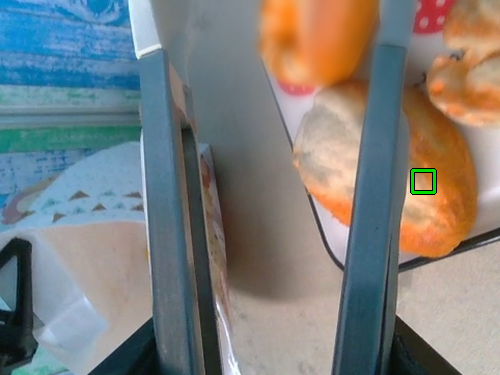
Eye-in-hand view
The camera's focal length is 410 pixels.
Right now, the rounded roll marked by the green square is 14.9 centimetres from the gripper tips.
